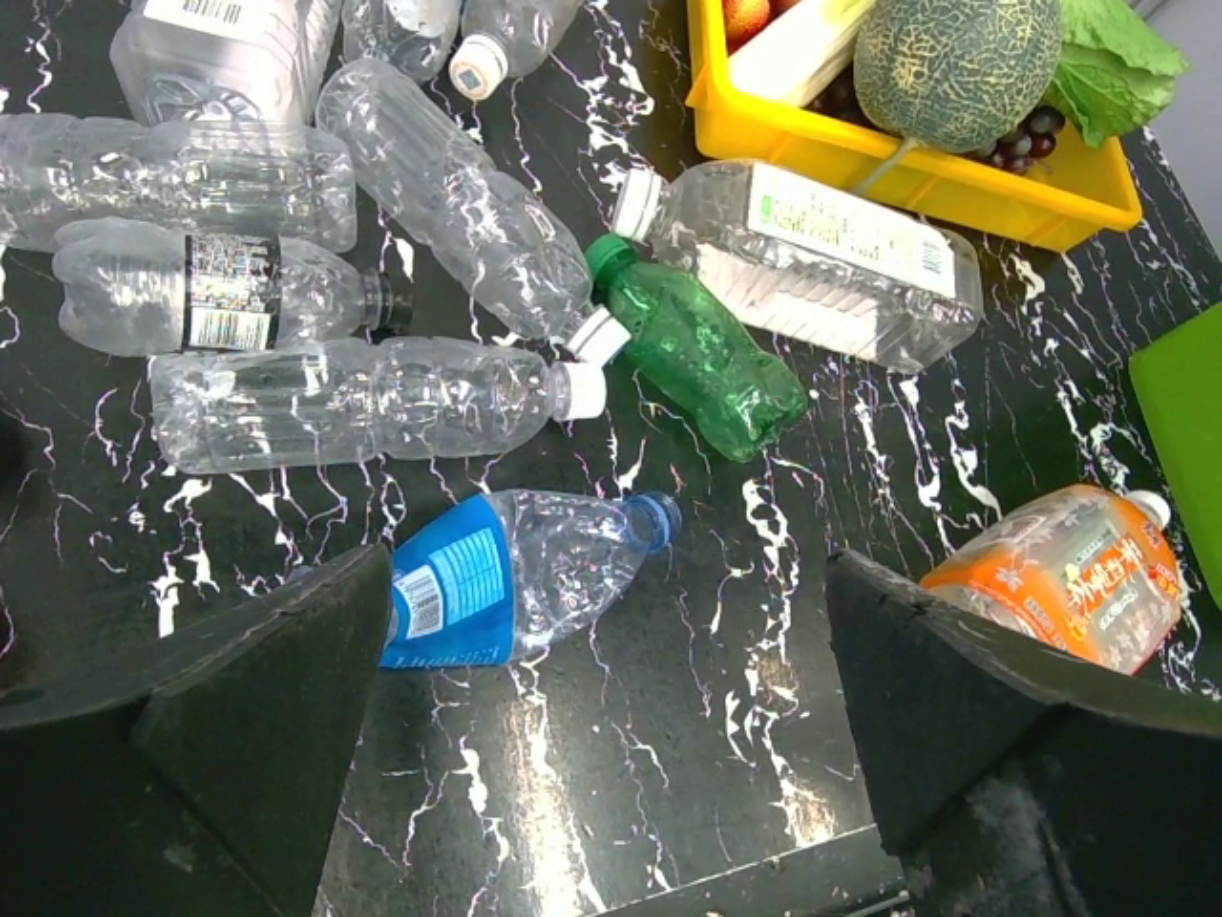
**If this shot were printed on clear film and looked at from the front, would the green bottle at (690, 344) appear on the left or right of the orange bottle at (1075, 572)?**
left

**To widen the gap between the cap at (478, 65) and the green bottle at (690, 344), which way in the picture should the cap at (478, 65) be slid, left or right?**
left

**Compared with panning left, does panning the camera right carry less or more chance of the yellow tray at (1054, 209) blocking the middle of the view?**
more

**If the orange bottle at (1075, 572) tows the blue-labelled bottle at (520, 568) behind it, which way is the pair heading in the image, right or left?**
right

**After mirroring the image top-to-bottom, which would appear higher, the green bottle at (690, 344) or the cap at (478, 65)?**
the green bottle

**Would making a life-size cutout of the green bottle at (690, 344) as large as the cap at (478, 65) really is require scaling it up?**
no

